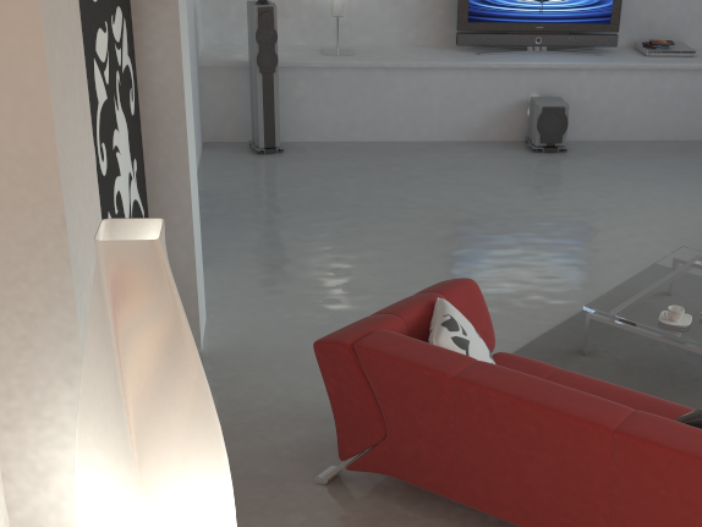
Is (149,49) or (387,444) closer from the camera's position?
(387,444)

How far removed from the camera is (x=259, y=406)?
4.91 metres

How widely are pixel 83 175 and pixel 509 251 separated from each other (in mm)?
4566

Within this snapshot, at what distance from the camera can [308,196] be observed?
7618mm

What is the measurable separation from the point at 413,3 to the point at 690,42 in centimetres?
243

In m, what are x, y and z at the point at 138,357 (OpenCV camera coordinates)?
(-0.38, 0.17, 1.95)

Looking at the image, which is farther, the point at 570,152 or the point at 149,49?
the point at 570,152

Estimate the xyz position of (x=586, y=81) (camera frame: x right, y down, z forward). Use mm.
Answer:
(1914, -1479, 8815)

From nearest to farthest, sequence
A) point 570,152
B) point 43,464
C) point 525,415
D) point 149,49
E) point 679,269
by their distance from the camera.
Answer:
point 43,464
point 525,415
point 149,49
point 679,269
point 570,152

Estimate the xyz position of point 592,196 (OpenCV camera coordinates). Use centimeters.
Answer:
(172, -48, 768)

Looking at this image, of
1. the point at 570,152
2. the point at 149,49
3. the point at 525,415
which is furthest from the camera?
the point at 570,152

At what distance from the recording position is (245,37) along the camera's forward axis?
913 centimetres

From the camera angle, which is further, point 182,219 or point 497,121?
point 497,121

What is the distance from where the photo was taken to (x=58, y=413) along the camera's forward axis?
2.34m

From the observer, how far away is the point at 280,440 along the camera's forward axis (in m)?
4.64

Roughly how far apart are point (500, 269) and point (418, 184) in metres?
1.65

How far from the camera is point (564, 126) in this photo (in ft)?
28.2

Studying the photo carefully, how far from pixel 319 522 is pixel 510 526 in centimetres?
73

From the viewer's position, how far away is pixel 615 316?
5124 millimetres

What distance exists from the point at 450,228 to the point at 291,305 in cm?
155

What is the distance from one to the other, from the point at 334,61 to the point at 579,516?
564 centimetres

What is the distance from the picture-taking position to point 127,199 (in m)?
4.47

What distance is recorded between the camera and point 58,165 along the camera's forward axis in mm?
2138
